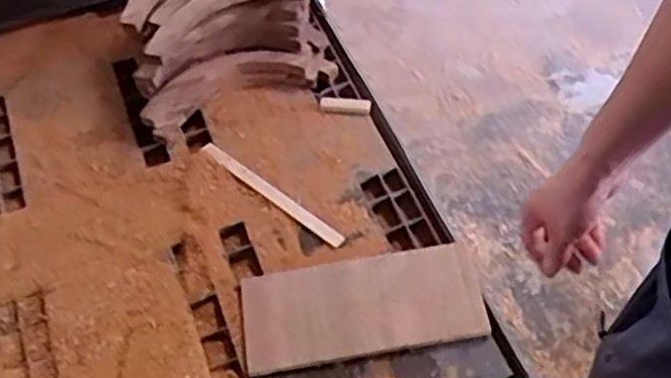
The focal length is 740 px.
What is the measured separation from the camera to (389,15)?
1926 mm

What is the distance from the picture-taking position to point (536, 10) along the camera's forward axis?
1.91m

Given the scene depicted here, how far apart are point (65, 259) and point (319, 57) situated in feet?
2.12

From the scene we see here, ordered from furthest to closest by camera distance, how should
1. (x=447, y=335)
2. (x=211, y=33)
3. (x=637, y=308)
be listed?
(x=211, y=33) > (x=447, y=335) > (x=637, y=308)

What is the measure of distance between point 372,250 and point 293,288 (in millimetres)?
162

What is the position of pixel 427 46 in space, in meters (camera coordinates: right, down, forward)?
(0.235, -0.359, 1.876)

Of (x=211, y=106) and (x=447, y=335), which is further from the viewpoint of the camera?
(x=211, y=106)

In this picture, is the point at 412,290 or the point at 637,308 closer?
the point at 637,308

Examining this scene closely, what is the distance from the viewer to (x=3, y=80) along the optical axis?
1694 millimetres

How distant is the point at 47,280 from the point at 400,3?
1123 mm

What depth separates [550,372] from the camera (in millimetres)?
1363

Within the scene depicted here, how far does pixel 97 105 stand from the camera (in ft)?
5.29

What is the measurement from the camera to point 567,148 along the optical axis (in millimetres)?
1695

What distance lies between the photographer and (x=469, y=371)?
3.896 feet

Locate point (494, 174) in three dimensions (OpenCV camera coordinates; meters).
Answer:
(0.358, -0.031, 1.641)

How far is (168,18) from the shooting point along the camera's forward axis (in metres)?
1.49

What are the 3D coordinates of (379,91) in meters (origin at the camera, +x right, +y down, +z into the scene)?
(0.107, -0.226, 1.742)

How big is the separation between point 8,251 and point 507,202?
1.01 m

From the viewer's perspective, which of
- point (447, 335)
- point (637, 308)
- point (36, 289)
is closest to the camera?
point (637, 308)

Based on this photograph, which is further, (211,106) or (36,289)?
(211,106)

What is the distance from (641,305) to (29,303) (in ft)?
3.64

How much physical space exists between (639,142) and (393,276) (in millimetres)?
724

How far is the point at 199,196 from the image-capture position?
4.783ft
